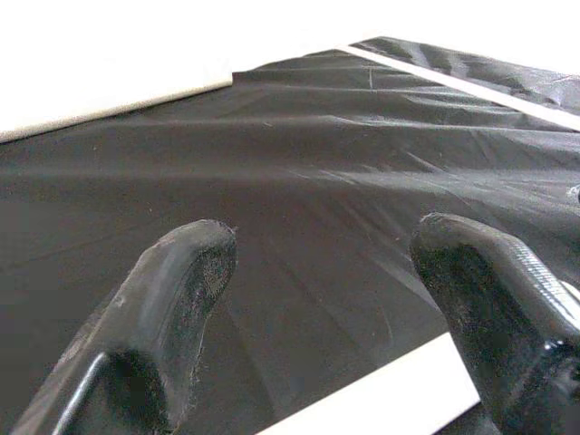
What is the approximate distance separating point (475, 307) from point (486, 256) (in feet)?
0.037

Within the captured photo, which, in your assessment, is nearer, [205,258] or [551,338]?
[551,338]

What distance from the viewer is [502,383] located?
6.7cm

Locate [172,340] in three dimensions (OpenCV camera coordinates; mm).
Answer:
(-21, 21, 64)

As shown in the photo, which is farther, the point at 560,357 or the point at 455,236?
the point at 455,236

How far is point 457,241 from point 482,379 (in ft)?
0.092

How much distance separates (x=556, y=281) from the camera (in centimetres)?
6.4

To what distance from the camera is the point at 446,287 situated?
8.5 centimetres

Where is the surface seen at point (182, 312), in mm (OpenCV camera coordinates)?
(-20, 18, 67)

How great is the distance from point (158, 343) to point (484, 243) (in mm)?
63

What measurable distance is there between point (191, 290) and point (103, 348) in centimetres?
1.9

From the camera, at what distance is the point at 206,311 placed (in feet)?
0.270

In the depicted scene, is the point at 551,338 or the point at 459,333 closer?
the point at 551,338

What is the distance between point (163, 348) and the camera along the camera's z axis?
2.38 inches

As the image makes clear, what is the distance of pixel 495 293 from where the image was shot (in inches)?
2.64

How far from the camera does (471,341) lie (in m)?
0.075

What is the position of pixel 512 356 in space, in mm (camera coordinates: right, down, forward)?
(38, 24, 64)

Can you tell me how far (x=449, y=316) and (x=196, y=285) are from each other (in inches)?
2.27

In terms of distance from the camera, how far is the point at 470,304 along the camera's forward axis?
0.075m

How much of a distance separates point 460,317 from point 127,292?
6.8cm

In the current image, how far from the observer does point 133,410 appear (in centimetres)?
6.1
